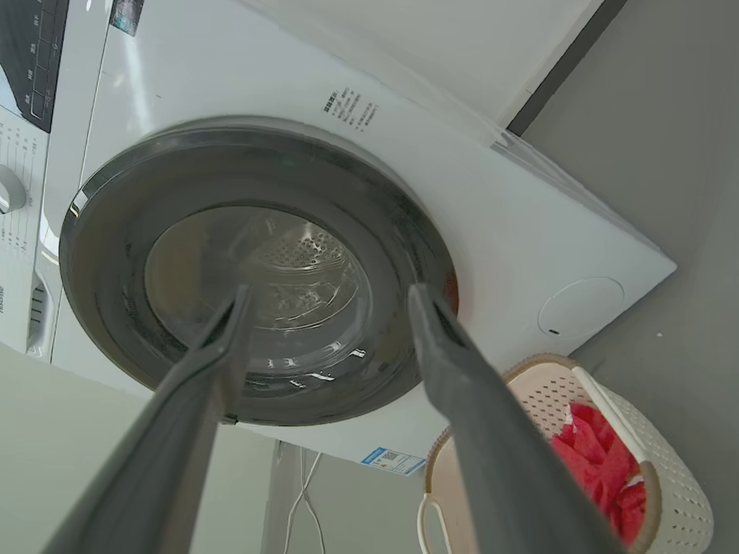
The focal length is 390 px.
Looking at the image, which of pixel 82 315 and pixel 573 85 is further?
pixel 573 85

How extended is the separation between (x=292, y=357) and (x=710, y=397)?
537 mm

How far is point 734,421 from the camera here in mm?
453

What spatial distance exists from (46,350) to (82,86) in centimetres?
42.3

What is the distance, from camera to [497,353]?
1.983 feet

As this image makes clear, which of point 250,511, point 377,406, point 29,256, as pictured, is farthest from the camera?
point 250,511

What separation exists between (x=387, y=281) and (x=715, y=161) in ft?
1.643

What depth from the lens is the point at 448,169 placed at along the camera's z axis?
42.4 cm

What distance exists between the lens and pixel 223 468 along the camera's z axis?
1.303 metres

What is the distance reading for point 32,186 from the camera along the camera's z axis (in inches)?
15.88

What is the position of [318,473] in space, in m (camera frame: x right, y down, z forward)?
(-0.171, 0.649, 1.286)

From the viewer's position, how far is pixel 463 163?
0.422 meters

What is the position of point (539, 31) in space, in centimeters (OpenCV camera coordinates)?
(36.5, -53.3, 87.9)

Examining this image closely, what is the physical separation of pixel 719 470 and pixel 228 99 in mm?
643

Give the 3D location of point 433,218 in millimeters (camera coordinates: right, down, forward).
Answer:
(71, -67, 458)

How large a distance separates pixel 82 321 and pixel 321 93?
1.368ft

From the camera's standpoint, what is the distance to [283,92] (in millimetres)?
363

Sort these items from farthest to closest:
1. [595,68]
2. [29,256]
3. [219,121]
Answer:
[595,68], [29,256], [219,121]

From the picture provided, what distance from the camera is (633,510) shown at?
0.416m

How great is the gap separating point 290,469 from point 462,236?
1315mm

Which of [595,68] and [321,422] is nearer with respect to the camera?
[321,422]

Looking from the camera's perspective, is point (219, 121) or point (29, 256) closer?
point (219, 121)

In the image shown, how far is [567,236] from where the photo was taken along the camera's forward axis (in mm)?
490
